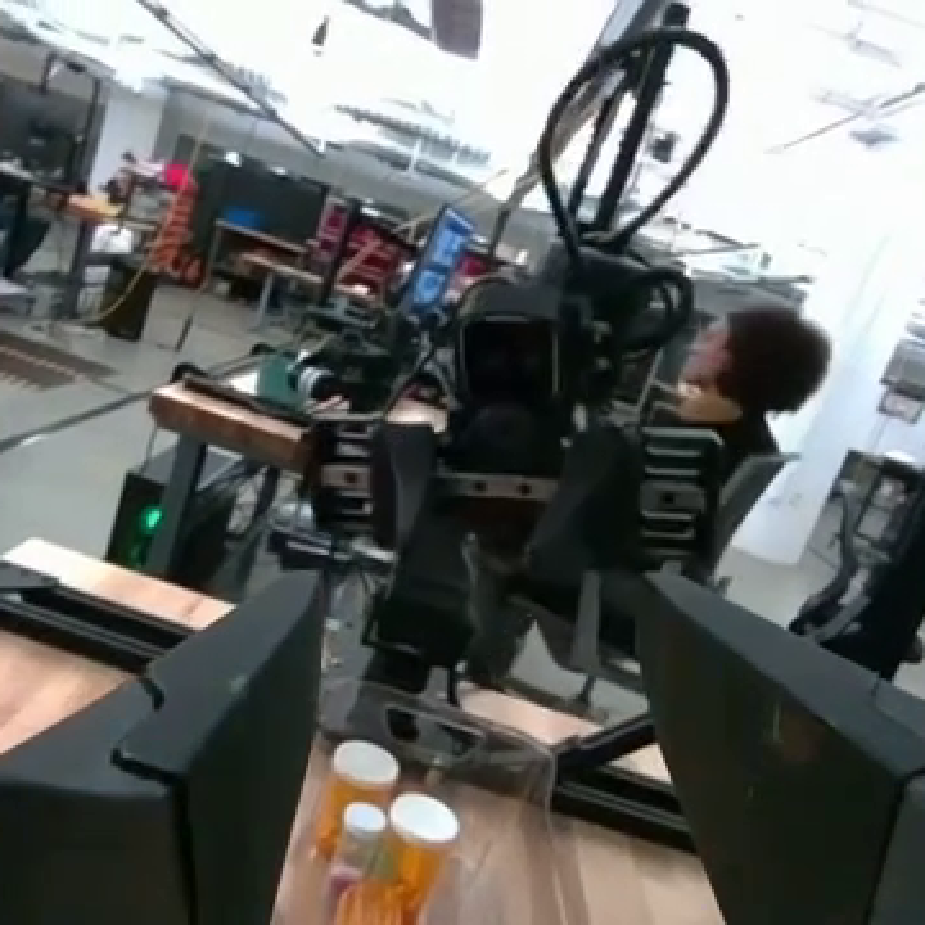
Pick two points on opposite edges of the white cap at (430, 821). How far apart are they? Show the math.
Actual span: about 4.5 cm
Edge pixels: (392, 811), (459, 830)
Span in the image = sqrt((459 - 392)^2 + (830 - 811)^2) = 70 px
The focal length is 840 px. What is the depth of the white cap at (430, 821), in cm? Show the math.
Distance from the camera = focal length * actual span / span in the image = 840 * 4.5 / 70 = 54.0 cm
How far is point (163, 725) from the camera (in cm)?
6.5
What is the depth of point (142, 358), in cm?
571.8
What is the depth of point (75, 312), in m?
5.60
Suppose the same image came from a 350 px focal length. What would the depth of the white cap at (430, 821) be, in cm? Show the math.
Distance from the camera = focal length * actual span / span in the image = 350 * 4.5 / 70 = 22.5 cm
